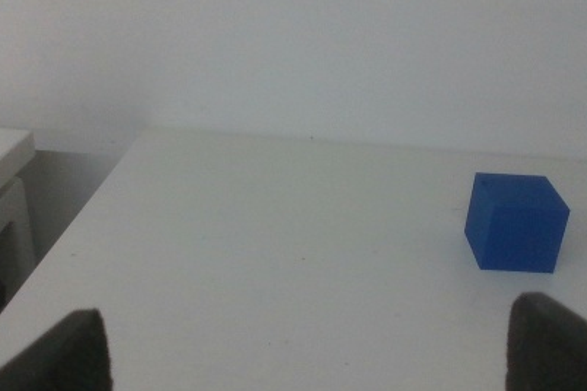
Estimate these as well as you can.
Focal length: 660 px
Prompt: What's the actual width across the blue cube near (519, 210) in m? Digits only.
Response: 0.068

